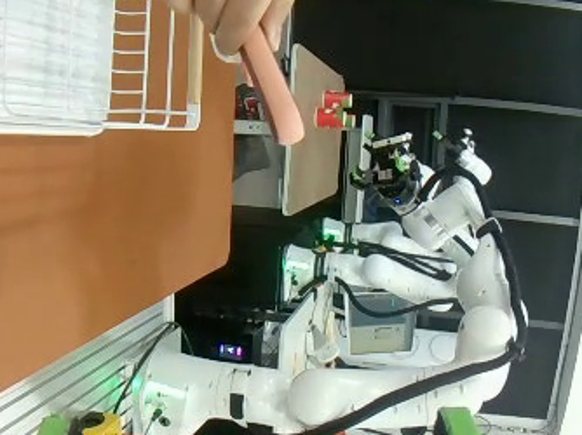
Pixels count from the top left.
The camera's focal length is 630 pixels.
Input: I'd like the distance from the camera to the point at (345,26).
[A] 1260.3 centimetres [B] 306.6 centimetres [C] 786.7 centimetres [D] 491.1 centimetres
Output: D
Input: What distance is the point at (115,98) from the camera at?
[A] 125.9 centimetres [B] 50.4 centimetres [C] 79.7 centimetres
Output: C
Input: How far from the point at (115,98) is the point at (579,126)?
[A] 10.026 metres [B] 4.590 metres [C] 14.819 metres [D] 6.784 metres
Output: B
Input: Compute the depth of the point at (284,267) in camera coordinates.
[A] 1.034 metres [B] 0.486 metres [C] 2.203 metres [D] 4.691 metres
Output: C
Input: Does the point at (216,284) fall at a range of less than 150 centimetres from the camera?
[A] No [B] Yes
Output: A
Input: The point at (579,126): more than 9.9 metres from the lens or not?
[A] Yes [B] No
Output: B
